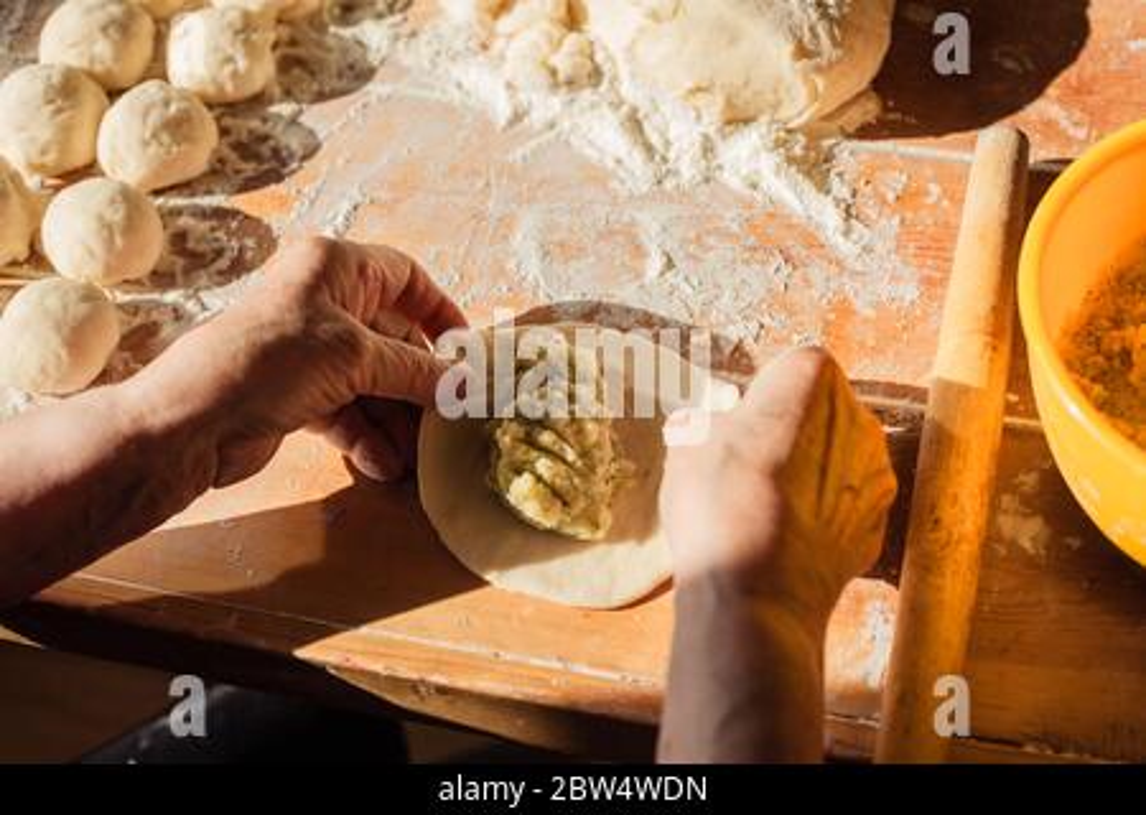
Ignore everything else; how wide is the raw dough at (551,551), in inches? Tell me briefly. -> Maybe 5.6 in.
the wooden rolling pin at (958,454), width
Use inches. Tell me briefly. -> Probably around 1.3 in.
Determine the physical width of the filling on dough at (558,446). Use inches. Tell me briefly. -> 2.5 in
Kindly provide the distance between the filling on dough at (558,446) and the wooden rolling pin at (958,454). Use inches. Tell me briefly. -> About 7.8 in.
